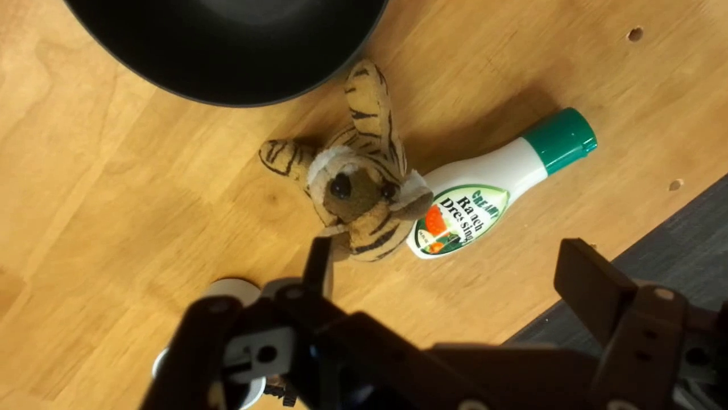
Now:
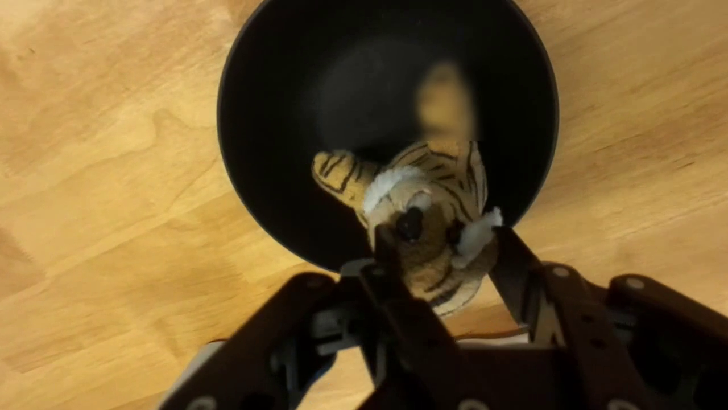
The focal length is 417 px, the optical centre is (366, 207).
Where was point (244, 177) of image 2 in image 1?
[118, 40]
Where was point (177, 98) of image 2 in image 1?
[47, 21]
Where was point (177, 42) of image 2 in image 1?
out of view
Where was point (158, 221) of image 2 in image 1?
[96, 172]
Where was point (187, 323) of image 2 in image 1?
[177, 277]
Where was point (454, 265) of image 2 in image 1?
moved
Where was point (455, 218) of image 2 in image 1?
moved
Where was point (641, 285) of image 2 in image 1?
on the gripper
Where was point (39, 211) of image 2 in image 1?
out of view
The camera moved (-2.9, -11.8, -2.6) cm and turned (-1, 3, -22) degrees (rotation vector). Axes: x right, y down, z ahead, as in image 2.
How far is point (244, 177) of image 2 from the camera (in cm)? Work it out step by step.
Same point in image 1: (118, 40)
Lens distortion: small
With the camera's turn undone = (118, 40) rotated by (1, -3, 22) degrees = (172, -62)
Parallax in y = -62 - 177 = -239 px
Pixels from centre = -62 - 207 = -269 px
Depth = (focal length · move down - pixels from centre · move ahead) / parallax = (417 · (-11.8) - (-269) · (-2.6)) / (-239) = (-4920.6 - 699.4) / (-239) = -5620 / (-239) = 23.5 cm
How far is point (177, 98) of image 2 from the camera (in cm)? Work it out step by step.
Same point in image 1: (47, 21)
Lens distortion: small
With the camera's turn undone = (47, 21) rotated by (1, -3, 22) degrees = (109, -111)
Parallax in y = -111 - 98 = -209 px
Pixels from centre = -111 - 207 = -318 px
Depth = (focal length · move down - pixels from centre · move ahead) / parallax = (417 · (-11.8) - (-318) · (-2.6)) / (-209) = (-4920.6 - 826.8) / (-209) = -5747.4 / (-209) = 27.5 cm
